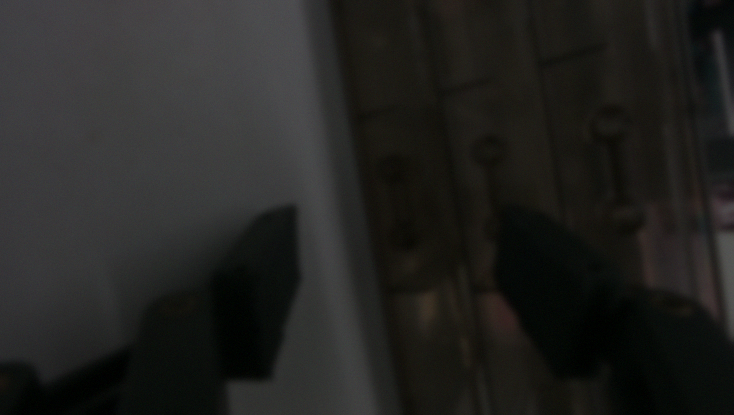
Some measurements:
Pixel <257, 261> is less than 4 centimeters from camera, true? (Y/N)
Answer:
N
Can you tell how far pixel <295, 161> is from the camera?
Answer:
12.2 centimeters
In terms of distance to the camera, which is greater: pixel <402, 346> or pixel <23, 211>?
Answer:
pixel <402, 346>
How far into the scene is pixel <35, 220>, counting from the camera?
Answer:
6.4 centimeters
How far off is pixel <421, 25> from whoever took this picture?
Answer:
13.2 centimeters
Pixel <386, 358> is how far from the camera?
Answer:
15.2 centimeters
